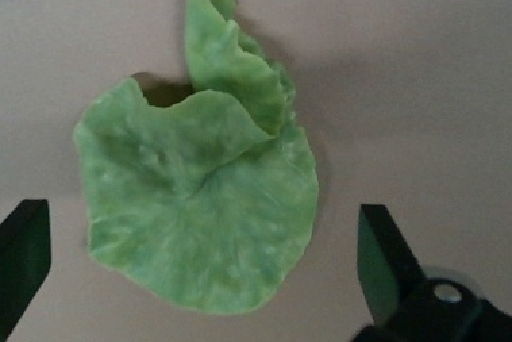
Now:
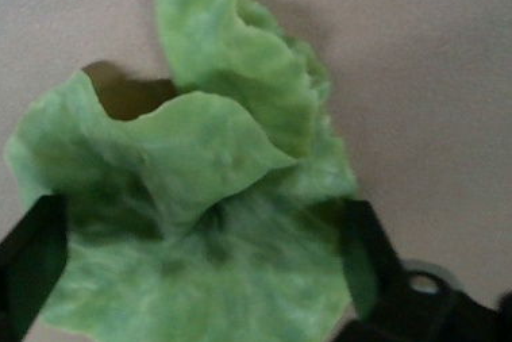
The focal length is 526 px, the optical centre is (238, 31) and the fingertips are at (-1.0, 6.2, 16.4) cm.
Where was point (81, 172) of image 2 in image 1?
[125, 146]
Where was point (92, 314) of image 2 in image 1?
[126, 253]
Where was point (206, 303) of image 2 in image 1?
[208, 244]
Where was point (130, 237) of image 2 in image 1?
[157, 193]
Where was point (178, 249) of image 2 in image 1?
[191, 201]
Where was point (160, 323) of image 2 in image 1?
[175, 258]
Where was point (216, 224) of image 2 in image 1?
[217, 184]
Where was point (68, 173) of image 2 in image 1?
[116, 147]
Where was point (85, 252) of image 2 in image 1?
[122, 205]
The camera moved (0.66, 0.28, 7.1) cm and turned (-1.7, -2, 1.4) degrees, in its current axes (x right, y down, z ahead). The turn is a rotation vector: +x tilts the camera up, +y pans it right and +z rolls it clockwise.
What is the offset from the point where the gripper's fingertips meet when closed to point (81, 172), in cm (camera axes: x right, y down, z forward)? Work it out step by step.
Match in image 1: (125, 146)
Lens distortion: small
With the camera's turn undone = (125, 146) rotated by (1.7, 2, -1.4) degrees = (147, 131)
Shift in x = 147 - 81 = 66 px
Pixels from centre = 147 - 238 = -91 px
Depth = (focal length · move right - pixels from centre · move ahead) / shift = (526 · 0.66 - (-91) · 7.1) / 66 = (347.16 - (-646.1)) / 66 = 993.26 / 66 = 15.0 cm
Right of the camera = (x - centre x) · depth / focal length = (81 - 238) · 15.0 / 526 = -4.5 cm
Down from the camera = (y - centre y) · depth / focal length = (172 - 31) · 15.0 / 526 = 4.0 cm
From the fingertips = (right, down, depth) - fingertips = (-4.5, 4.0, 15.0) - (-1.0, 6.2, 16.4) = (-3.5, -2.2, -1.4) cm
Between the fingers? no
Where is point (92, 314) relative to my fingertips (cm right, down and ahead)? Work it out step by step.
Match in image 1: (126, 253)
Lens distortion: small
With the camera's turn undone = (126, 253) rotated by (1.7, 2, -1.4) degrees = (151, 236)
Shift in y = 236 - 314 = -78 px
Pixels from centre = 236 - 31 = 205 px
Depth = (focal length · move down - pixels from centre · move ahead) / shift = (526 · 0.28 - 205 · 7.1) / (-78) = (147.28 - 1455.5) / (-78) = -1308.22 / (-78) = 16.8 cm
Right of the camera = (x - centre x) · depth / focal length = (92 - 238) · 16.8 / 526 = -4.7 cm
Down from the camera = (y - centre y) · depth / focal length = (314 - 31) · 16.8 / 526 = 9.0 cm
From the fingertips = (right, down, depth) - fingertips = (-4.7, 9.0, 16.8) - (-1.0, 6.2, 16.4) = (-3.7, 2.8, 0.4) cm
Between the fingers? no
